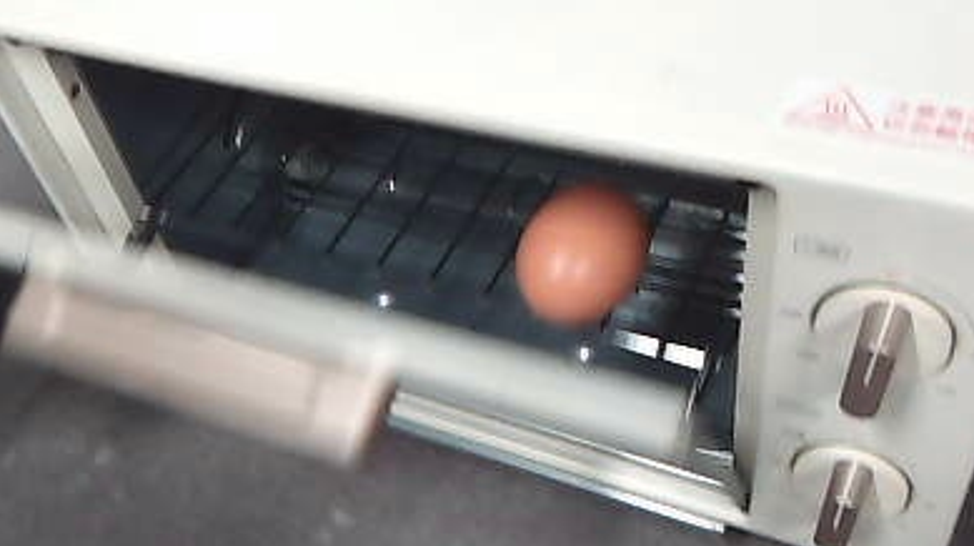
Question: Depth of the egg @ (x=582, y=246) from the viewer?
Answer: I'd say 38.1cm.

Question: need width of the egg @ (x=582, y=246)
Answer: Close to 5.2cm.

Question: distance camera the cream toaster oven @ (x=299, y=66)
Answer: About 34.0cm from the camera.

